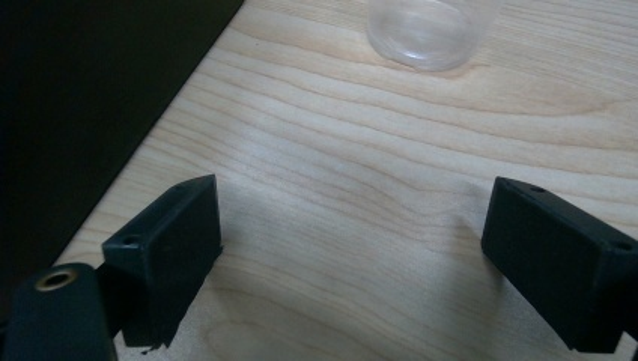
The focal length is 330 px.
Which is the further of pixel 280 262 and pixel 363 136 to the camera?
pixel 363 136

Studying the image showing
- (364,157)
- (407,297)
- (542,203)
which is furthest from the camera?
(364,157)

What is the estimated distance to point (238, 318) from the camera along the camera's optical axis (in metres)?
0.091

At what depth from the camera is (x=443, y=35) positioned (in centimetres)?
14.1

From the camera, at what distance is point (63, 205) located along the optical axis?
0.308 feet

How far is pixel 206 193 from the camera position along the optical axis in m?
0.081

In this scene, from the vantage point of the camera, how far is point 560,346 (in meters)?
0.087

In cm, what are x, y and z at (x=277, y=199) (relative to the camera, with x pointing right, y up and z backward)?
(-1.3, -0.6, -10.8)

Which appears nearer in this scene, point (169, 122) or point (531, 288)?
point (531, 288)

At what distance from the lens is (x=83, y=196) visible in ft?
0.327

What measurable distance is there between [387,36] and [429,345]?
0.119m

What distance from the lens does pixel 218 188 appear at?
0.110 metres

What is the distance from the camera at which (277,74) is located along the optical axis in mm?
133

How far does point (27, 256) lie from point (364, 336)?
9.4cm

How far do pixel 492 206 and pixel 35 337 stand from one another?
0.094 m

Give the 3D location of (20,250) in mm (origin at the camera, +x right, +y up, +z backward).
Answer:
(-79, -19, -86)

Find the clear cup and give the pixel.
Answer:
[428, 35]

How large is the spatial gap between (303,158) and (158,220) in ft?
0.193
